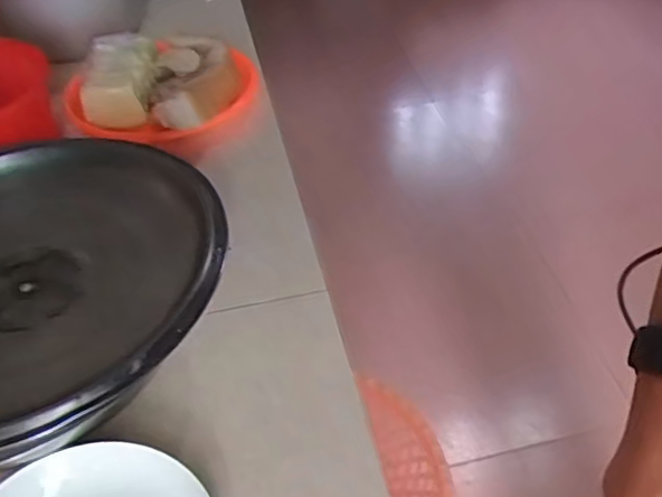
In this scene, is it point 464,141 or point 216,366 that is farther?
point 464,141

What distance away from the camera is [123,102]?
2.431 ft

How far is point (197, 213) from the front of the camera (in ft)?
1.77

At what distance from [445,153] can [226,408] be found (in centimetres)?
149.3

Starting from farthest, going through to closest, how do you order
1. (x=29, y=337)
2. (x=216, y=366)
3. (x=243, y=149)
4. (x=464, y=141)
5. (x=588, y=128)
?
(x=464, y=141) > (x=588, y=128) > (x=243, y=149) > (x=216, y=366) > (x=29, y=337)

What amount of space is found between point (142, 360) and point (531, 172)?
1.62m

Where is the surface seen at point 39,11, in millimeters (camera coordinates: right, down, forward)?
(-386, -313, 862)

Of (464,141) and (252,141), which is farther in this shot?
(464,141)

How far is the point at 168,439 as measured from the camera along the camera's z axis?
47.2 cm

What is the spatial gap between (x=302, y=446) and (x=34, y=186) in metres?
0.31

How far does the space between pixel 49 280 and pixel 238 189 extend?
0.24 meters

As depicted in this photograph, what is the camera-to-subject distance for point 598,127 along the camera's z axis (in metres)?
1.74

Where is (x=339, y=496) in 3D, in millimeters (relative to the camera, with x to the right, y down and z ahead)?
(6, 169, 445)

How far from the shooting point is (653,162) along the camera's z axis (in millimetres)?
1810

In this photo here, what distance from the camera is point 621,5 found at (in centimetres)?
158.6

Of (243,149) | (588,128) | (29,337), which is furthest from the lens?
(588,128)

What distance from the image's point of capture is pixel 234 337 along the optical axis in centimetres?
54.3

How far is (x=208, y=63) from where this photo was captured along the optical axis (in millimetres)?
752

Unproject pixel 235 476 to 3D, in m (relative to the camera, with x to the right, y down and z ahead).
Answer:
(-0.067, 0.160, 0.457)

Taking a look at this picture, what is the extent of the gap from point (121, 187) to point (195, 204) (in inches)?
2.80

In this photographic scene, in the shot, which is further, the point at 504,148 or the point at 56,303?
the point at 504,148

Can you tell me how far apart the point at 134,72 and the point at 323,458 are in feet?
1.66

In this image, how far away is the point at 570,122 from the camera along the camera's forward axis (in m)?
1.72
